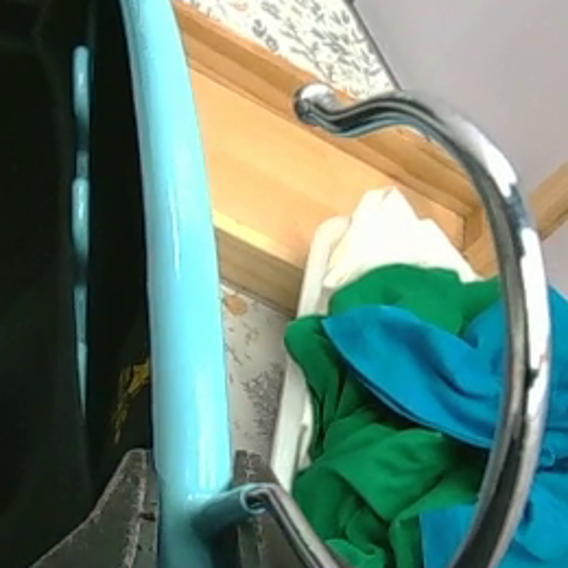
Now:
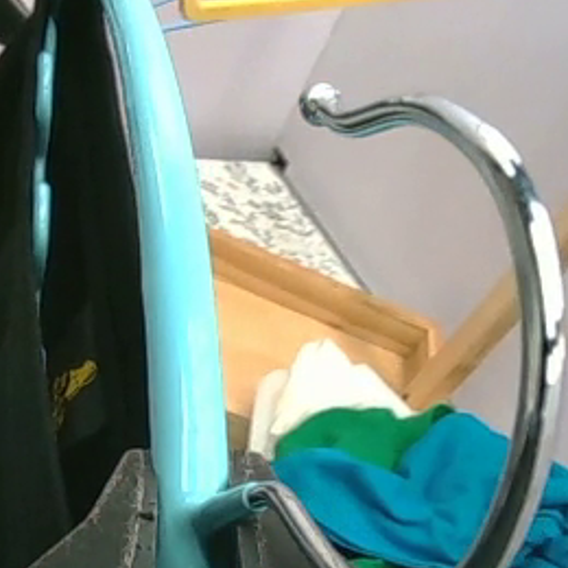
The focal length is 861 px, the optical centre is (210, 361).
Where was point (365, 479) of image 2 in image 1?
[431, 344]
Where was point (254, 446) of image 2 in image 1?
[306, 301]
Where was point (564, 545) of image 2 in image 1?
out of view
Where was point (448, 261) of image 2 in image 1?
[527, 116]
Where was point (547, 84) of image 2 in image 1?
out of view
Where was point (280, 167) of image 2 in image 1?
out of view
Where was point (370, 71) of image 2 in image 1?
out of view
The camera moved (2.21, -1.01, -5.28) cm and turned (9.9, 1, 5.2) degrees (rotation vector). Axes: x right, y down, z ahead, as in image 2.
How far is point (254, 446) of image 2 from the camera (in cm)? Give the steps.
Match in image 1: (306, 301)
Lens distortion: small
Corrected for the turn = (306, 301) rotated by (-9.9, -1, -5.2) degrees = (292, 442)
Disparity in x = 292 - 254 = 38 px
Pixels from centre = 292 - 210 = 82 px
Depth = (focal length * move right - pixels from centre * move ahead) / disparity = (861 * 2.21 - 82 * (-5.28)) / 38 = (1902.81 - (-432.96)) / 38 = 2335.77 / 38 = 61.5 cm
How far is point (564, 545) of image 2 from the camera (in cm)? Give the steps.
Match in image 1: out of view, so can't triangulate
Estimated depth: about 53.7 cm
